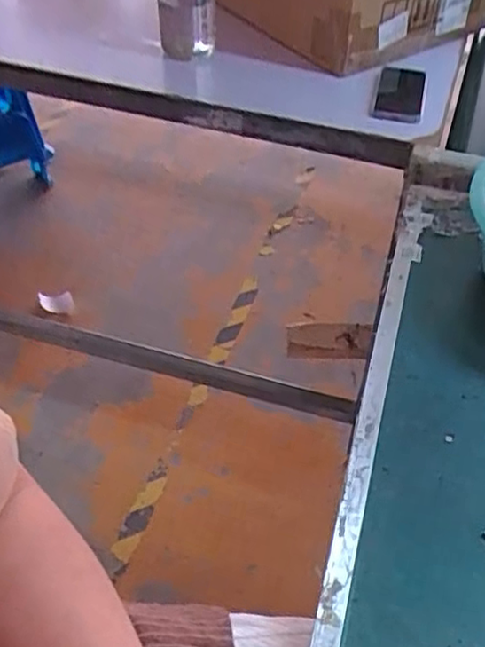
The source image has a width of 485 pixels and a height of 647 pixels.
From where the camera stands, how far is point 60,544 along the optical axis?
13.10 inches

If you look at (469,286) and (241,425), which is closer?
(469,286)

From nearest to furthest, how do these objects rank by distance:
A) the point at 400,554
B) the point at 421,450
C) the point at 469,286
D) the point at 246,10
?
1. the point at 400,554
2. the point at 421,450
3. the point at 469,286
4. the point at 246,10

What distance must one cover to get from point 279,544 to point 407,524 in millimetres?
852

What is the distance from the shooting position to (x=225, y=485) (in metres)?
1.421

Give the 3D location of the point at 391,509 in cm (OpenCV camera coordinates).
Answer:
(12.4, 15.5, 53.1)

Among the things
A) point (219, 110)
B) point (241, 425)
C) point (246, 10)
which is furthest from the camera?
point (241, 425)

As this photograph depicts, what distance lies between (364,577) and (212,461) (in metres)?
0.985

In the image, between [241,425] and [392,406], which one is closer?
[392,406]

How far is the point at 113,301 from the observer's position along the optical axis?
6.286 feet

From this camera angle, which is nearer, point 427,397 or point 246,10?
point 427,397

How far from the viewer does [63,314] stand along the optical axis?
5.794 ft

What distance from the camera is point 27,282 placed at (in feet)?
6.364

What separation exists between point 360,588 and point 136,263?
158.7 cm

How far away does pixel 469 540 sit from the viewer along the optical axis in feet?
1.654

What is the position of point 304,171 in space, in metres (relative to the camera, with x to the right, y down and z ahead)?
(0.210, -0.504, 2.235)

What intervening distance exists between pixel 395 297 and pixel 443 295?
2.15 inches

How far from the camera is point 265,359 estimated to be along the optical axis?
1.677m

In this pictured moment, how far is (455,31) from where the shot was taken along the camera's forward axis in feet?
3.703

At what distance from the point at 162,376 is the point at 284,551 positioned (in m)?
0.478

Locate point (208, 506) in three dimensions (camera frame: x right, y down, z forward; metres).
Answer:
(-0.071, 0.389, 1.389)

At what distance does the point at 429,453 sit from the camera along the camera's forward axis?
1.868 feet

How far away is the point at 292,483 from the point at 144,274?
82.4 centimetres
